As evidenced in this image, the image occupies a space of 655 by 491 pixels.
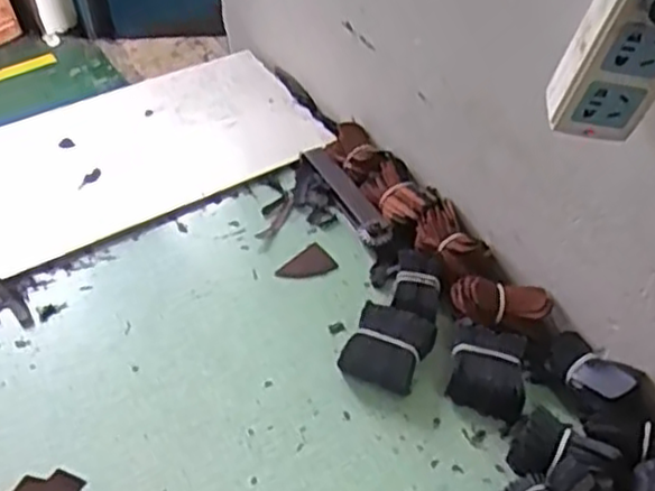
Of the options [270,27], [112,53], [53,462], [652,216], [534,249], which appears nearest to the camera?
[652,216]

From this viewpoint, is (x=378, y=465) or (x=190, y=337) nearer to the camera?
(x=378, y=465)

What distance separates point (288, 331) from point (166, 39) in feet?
6.156

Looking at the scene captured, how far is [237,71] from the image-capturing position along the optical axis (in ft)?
3.116

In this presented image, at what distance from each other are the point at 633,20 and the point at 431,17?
0.272 meters

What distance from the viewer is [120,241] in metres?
0.748

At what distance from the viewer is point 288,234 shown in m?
0.763

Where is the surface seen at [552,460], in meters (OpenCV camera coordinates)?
(0.155, 0.148, 0.546)

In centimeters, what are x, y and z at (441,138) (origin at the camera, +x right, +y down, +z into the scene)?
(10.3, -9.7, 72.0)

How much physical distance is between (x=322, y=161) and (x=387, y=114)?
84 mm

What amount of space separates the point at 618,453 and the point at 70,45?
2.192 metres

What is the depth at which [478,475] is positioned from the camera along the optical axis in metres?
0.584

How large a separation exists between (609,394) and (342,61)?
0.413 m

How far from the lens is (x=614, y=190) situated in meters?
0.544

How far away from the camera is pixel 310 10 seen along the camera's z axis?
2.818ft

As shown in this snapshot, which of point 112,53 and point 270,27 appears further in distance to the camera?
point 112,53

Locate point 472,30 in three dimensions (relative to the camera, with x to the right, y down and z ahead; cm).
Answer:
(11.5, -17.0, 62.8)

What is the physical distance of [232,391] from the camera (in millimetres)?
633

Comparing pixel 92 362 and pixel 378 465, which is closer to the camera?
pixel 378 465

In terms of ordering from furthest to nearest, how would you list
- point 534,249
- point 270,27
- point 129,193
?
1. point 270,27
2. point 129,193
3. point 534,249

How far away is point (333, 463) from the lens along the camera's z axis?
589mm

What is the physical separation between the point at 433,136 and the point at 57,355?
1.255ft

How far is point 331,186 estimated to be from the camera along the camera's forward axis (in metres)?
0.793
